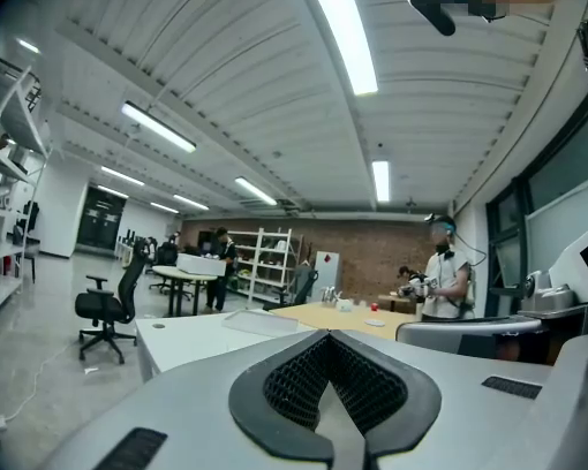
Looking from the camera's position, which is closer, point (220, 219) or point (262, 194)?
point (262, 194)

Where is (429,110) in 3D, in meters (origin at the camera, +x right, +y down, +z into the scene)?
(1.315, -1.328, 1.244)

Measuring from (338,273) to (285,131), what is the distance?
2902 millimetres

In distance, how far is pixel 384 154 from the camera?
2.186 metres

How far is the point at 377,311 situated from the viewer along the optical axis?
1524mm

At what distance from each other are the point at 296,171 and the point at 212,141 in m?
1.536

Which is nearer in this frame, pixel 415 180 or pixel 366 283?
pixel 415 180

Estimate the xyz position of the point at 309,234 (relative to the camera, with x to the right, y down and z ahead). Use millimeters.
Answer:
(417, -18, 4722)

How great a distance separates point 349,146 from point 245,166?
1.784 metres

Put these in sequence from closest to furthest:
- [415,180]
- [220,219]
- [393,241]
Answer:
[415,180] < [393,241] < [220,219]

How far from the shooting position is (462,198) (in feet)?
7.631

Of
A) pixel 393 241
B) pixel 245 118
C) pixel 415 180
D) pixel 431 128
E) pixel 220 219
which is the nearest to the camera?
pixel 431 128

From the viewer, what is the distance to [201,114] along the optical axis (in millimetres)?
2075

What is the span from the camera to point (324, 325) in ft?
3.367

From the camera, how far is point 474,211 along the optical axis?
198.7 cm

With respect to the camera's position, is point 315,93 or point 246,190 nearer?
point 315,93

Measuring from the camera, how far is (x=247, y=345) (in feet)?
2.110

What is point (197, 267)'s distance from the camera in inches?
96.85

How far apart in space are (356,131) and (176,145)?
3.152 m

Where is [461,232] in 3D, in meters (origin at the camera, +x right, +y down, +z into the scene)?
(3.235, -0.101, 2.471)

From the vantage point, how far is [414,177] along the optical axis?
2.462 m

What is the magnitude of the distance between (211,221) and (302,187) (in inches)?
181.40

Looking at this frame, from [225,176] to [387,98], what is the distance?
3.635 m
